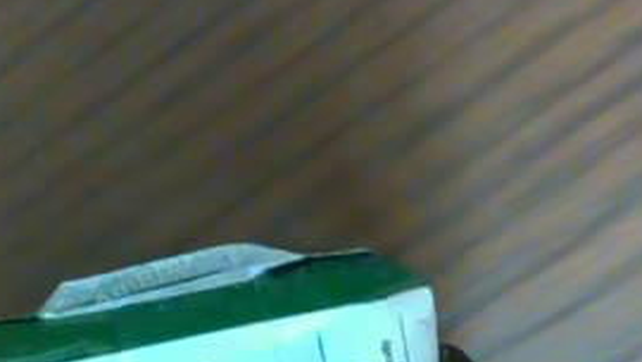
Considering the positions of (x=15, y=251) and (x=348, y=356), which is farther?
(x=15, y=251)

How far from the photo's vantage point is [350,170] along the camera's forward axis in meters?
0.103

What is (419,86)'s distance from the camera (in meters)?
0.102

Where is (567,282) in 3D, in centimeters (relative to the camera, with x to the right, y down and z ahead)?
(3.0, 1.3, 10.5)

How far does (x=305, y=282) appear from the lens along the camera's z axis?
78mm

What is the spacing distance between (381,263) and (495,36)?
36 millimetres

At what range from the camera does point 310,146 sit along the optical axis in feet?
0.334

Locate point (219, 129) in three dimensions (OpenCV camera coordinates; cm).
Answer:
(-1.4, -0.7, 10.1)

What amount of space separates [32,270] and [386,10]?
59mm

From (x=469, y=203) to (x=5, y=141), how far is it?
6.2 centimetres

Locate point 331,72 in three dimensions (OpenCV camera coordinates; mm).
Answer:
(1, -14, 101)

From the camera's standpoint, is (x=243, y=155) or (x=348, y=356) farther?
(x=243, y=155)

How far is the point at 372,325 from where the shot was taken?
0.237 ft

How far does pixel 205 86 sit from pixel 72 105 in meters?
0.018

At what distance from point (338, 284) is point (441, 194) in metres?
0.031

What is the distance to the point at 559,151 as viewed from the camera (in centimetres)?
10.4

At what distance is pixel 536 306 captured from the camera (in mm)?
106

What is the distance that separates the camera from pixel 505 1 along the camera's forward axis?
0.334 feet

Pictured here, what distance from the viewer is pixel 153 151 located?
3.97 inches

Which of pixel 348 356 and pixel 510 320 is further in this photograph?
pixel 510 320
